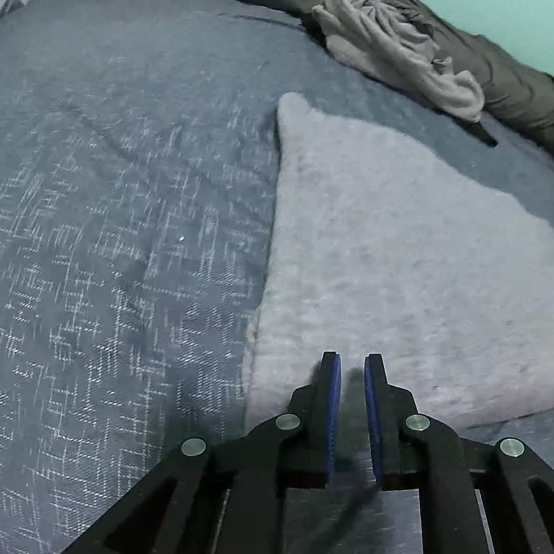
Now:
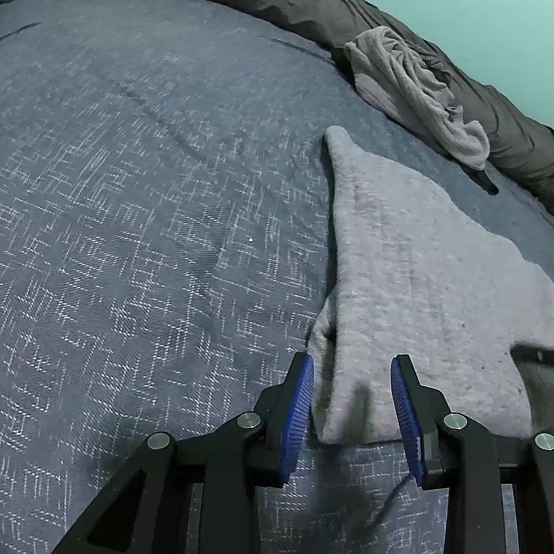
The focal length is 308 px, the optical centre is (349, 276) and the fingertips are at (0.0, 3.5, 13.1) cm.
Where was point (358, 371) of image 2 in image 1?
[279, 384]
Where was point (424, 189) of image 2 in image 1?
[401, 148]
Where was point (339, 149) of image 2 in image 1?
[285, 119]
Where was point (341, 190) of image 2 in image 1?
[284, 164]
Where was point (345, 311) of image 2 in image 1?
[265, 312]
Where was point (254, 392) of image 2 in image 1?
[191, 406]
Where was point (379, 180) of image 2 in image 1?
[336, 145]
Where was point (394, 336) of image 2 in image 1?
[330, 334]
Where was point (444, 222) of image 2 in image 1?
[425, 183]
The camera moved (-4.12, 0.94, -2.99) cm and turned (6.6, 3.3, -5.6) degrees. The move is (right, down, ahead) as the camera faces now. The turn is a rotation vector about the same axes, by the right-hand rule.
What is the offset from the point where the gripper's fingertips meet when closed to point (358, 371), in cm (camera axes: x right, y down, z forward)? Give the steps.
Match in image 1: (279, 384)
Lens distortion: small
Without the rotation = (279, 384) rotated by (-6.6, -3.3, 5.6) degrees = (243, 419)
Disparity in x = 243 - 358 = -115 px
Pixels from centre = 243 - 349 = -106 px
Depth = (focal length × move right - pixels from centre × move ahead) / disparity = (308 × (-4.12) - (-106) × (-2.99)) / (-115) = (-1268.96 - 316.94) / (-115) = -1585.9 / (-115) = 13.8 cm
Right of the camera = (x - centre x) × depth / focal length = (358 - 349) × 13.8 / 308 = 0.4 cm
Down from the camera = (y - centre y) × depth / focal length = (371 - 276) × 13.8 / 308 = 4.3 cm
From the fingertips = (right, down, depth) - fingertips = (0.4, 4.3, 13.8) - (0.0, 3.5, 13.1) = (0.4, 0.8, 0.7) cm
Between the fingers? maybe
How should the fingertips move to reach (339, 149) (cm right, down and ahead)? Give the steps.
Match in image 1: (285, 119)
Lens distortion: large, but it mostly cancels out here
Without the rotation = (285, 119) rotated by (-6.6, -3.3, 5.6) degrees = (283, 154)
Disparity in x = 283 - 339 = -56 px
Pixels from centre = 283 - 349 = -66 px
Depth = (focal length × move right - pixels from centre × move ahead) / disparity = (308 × (-4.12) - (-66) × (-2.99)) / (-56) = (-1268.96 - 197.34) / (-56) = -1466.3 / (-56) = 26.2 cm
Right of the camera ≈ -0.9 cm
Down from the camera ≈ -11.6 cm
From the fingertips = (right, down, depth) - fingertips = (-0.9, -11.6, 26.2) - (0.0, 3.5, 13.1) = (-0.9, -15.1, 13.1) cm
Between the fingers? no
